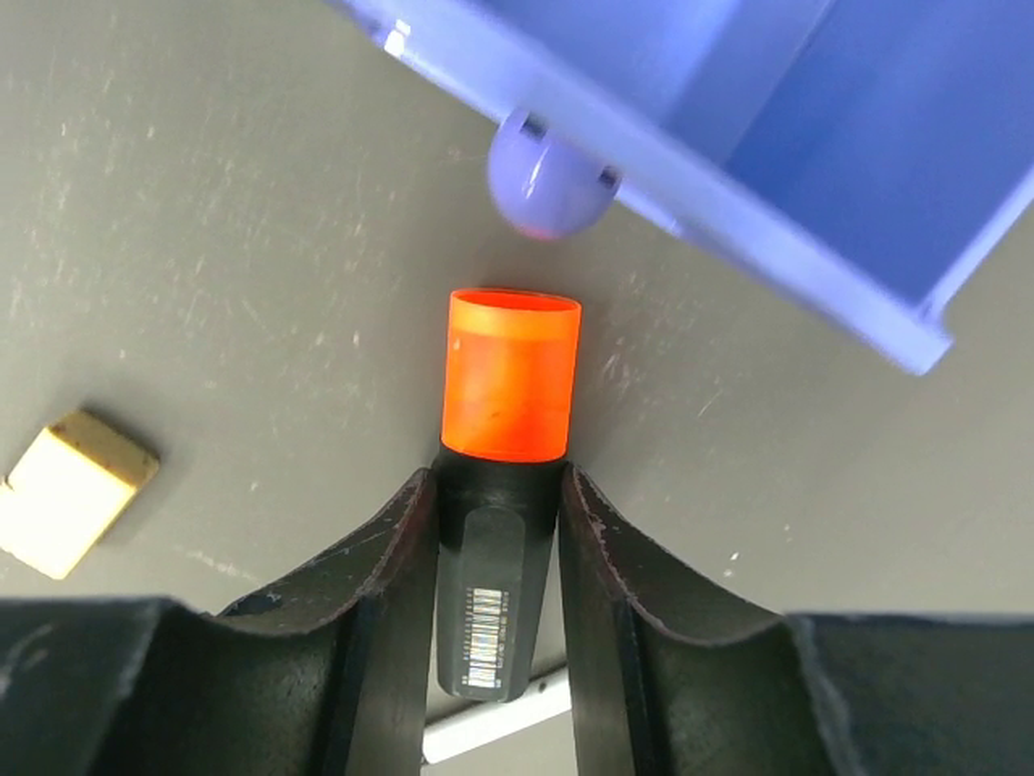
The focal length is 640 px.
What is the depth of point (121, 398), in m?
0.14
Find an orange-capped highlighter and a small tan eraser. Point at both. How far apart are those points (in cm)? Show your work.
Orange-capped highlighter: pixel (511, 375), depth: about 12.4 cm
Small tan eraser: pixel (65, 492), depth: about 13.5 cm
Offset across the image: about 9.9 cm
Depth offset = 13.5 - 12.4 = 1.1 cm
Distance = sqrt(offset across the image^2 + depth offset^2) = sqrt(9.9^2 + 1.1^2) = 10.0 cm
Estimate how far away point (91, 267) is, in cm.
13.0
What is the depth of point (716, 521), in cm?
16.0
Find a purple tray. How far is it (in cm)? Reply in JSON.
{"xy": [776, 178], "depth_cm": 10.6}
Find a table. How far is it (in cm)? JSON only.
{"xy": [194, 194], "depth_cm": 12.5}
